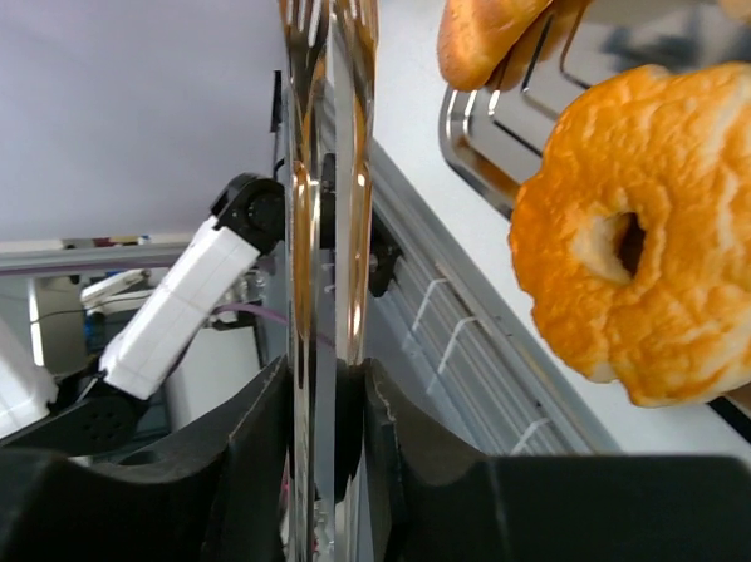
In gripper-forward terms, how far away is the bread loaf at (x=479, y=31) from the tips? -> 22.9 centimetres
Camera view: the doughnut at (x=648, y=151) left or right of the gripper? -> Right
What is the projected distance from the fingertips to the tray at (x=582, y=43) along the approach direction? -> 19.3 centimetres
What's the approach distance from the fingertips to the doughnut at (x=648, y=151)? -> 8.9 centimetres
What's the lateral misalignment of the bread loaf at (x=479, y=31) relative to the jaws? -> 8.2 centimetres right
